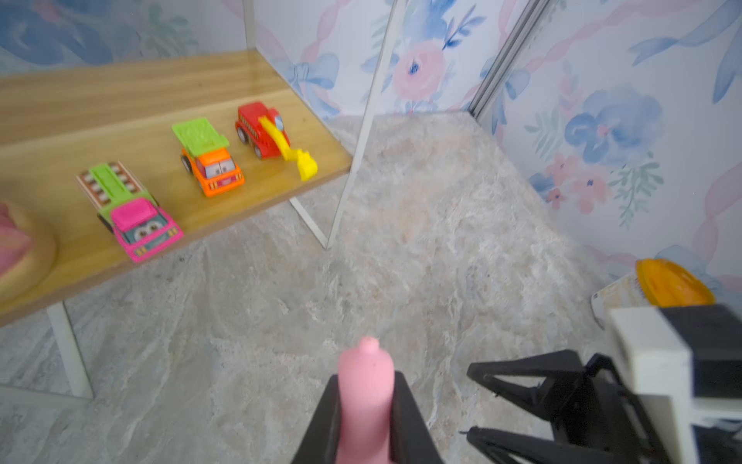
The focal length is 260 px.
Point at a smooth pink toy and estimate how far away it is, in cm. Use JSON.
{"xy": [364, 364], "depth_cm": 8.5}
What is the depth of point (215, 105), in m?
0.248
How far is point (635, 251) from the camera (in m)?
0.525
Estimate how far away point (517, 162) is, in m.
0.693
